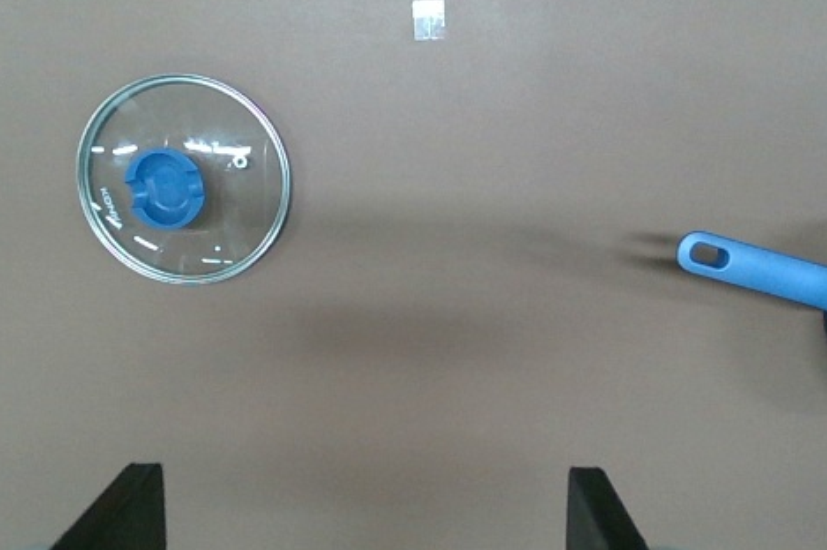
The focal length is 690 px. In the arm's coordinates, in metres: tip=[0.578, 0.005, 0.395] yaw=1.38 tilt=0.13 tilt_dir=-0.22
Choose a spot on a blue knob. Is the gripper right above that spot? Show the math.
Blue knob: at (163, 177)
Spot straight below the gripper: (401, 188)
Offset right in the picture ~ -0.177 m
Offset up in the picture ~ 0.021 m
Picture right, in the arm's axes = (cos(yaw), sin(yaw)) = (cos(1.38), sin(1.38)) = (0.190, 0.982)
Picture up, in the arm's axes = (-sin(yaw), cos(yaw)) = (-0.982, 0.190)
Move = offset right * picture right + offset up * picture up = -0.177 * (0.190, 0.982) + 0.021 * (-0.982, 0.190) = (-0.054, -0.170) m
Goal = tip + move = (0.578, 0.005) + (-0.054, -0.170) = (0.524, -0.165) m
Length of the move = sqrt((-0.054)**2 + (-0.170)**2) = 0.178 m
Lined up (within 0.02 m)? 0.178 >= 0.02, so no
